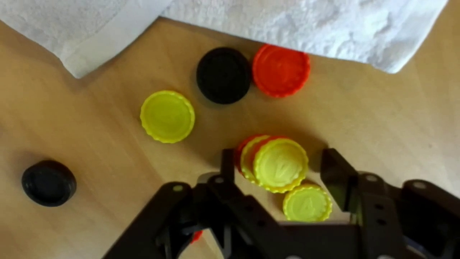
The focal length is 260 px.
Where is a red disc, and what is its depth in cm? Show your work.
Pixel: (281, 71)
Edges: (251, 66), (307, 79)
Apparent size = √((307 − 251)² + (79 − 66)²) = 57 px
Physical size ≈ 3.2 cm
Distance = focal length × physical size / apparent size = 260 × 3.2 / 57 = 14.6 cm
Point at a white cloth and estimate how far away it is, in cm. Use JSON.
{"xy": [306, 28], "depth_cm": 12.6}
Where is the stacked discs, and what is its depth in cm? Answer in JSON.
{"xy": [282, 166], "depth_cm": 14.8}
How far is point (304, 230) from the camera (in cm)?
9.3
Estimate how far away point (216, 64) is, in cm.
14.6
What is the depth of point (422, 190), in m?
0.11
